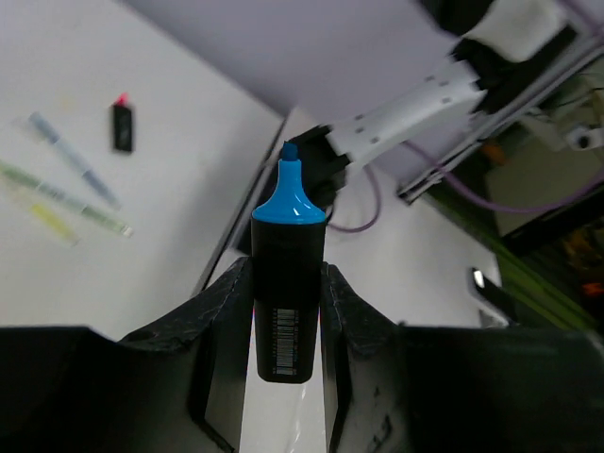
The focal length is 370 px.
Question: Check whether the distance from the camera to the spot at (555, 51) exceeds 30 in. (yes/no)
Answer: No

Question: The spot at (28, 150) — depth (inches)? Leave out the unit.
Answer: 15.6

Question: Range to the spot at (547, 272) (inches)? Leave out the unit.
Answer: 132.4

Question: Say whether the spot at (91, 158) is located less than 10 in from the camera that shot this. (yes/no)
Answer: No

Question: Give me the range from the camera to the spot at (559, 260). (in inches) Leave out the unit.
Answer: 146.1

